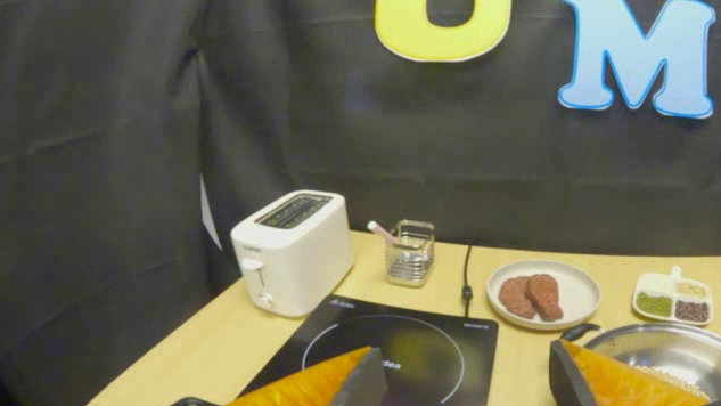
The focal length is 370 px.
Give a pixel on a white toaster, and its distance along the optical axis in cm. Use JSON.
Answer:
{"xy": [294, 252], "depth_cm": 56.9}

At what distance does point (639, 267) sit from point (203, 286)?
3.685ft

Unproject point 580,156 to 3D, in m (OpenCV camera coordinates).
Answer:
(0.468, -0.110, 0.673)

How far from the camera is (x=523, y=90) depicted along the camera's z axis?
0.674 m

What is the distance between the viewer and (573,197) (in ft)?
2.334

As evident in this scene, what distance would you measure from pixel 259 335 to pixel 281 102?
61.6cm

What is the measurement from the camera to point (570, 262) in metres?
0.678

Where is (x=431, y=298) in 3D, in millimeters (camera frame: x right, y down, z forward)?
(121, 199, 640)

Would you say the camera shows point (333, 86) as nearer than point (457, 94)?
No

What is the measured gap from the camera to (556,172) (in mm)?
709

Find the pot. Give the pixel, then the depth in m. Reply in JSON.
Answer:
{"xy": [688, 352], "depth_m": 0.302}

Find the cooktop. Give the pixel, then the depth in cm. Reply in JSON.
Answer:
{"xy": [415, 370], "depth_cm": 41.7}

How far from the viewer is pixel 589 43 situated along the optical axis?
0.571 meters

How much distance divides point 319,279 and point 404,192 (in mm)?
342

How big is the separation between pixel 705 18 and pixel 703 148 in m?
0.352

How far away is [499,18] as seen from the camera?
2.064 feet

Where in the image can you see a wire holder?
(411, 252)

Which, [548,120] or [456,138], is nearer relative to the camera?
[548,120]

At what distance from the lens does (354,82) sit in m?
0.802

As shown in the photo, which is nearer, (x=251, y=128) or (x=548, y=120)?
(x=548, y=120)

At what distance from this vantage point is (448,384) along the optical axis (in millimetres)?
384
